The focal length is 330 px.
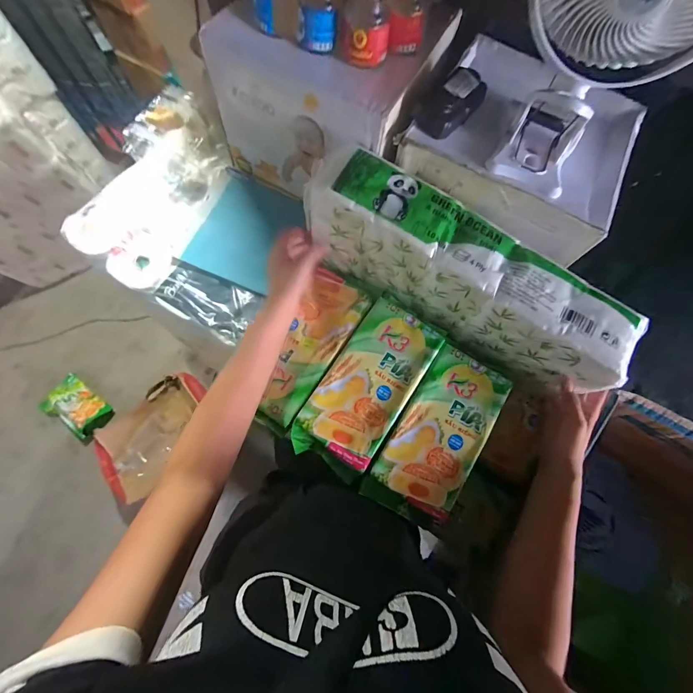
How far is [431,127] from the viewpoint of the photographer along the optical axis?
371 millimetres

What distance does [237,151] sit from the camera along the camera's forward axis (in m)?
0.518

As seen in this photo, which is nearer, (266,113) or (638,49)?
(638,49)

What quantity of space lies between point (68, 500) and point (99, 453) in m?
0.339

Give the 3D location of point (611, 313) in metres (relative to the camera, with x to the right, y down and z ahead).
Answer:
(0.288, -0.036, 0.360)

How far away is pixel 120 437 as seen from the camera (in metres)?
1.101

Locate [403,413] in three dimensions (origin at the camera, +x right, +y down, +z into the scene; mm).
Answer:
(75, 89, 435)

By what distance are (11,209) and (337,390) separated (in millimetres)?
1414

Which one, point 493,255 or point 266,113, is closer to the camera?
point 493,255

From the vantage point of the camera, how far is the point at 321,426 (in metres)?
0.424

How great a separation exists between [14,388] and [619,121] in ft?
6.209

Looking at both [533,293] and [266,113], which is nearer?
[533,293]

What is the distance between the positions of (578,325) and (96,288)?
1.714m

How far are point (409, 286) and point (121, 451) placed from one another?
1135 mm

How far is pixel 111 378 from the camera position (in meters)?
1.372

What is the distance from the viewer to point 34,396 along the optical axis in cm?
130.1

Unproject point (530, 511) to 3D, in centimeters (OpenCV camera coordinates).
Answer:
(22.9, 20.5, 41.2)

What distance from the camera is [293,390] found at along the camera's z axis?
434 mm

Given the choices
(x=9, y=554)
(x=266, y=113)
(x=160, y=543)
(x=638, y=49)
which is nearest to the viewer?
(x=160, y=543)

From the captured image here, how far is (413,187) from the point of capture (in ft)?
1.241

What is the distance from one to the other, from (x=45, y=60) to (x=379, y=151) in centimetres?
173.8

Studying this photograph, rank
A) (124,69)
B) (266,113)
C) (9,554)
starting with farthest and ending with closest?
(124,69)
(9,554)
(266,113)

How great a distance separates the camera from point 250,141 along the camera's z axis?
1.591 ft
